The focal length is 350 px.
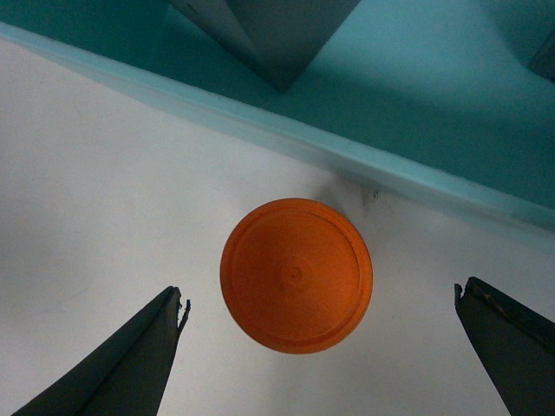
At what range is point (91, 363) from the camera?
69 mm

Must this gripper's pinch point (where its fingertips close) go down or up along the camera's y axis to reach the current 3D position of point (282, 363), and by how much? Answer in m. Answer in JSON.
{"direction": "down", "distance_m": 0.060}

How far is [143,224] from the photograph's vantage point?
0.208 meters

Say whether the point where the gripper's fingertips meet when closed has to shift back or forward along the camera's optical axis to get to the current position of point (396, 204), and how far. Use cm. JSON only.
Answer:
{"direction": "forward", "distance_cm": 7.8}

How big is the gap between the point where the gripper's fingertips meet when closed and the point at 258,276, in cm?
1.7

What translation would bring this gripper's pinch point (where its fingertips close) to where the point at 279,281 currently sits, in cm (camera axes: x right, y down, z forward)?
(-0.7, -0.1, 0.9)

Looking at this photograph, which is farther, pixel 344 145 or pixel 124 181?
pixel 124 181

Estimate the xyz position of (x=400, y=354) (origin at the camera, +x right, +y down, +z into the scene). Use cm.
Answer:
(6.3, 7.3, 17.6)

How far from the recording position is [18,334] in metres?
0.227

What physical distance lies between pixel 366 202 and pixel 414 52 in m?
0.080

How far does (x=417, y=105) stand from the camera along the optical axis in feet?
0.570

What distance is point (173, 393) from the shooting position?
0.659 feet

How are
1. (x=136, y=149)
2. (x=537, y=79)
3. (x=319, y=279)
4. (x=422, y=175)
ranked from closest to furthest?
(x=422, y=175) < (x=319, y=279) < (x=537, y=79) < (x=136, y=149)

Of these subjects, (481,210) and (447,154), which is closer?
(481,210)

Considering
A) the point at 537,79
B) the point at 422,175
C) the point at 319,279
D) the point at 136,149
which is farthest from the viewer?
the point at 136,149

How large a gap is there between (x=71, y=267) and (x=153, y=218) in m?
0.066

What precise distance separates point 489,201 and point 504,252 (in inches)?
4.40

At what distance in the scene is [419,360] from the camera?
6.85 inches

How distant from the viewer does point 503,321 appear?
8.2 cm

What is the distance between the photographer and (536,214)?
0.251ft

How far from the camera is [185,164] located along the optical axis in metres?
0.203

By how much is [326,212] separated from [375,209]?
0.263ft

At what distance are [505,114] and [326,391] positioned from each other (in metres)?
0.167

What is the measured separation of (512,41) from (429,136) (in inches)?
2.33

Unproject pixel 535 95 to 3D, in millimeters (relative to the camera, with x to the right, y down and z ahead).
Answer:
(123, -56, 163)

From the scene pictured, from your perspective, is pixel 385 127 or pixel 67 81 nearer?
pixel 385 127

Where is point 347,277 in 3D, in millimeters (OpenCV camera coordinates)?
(21, 20, 106)
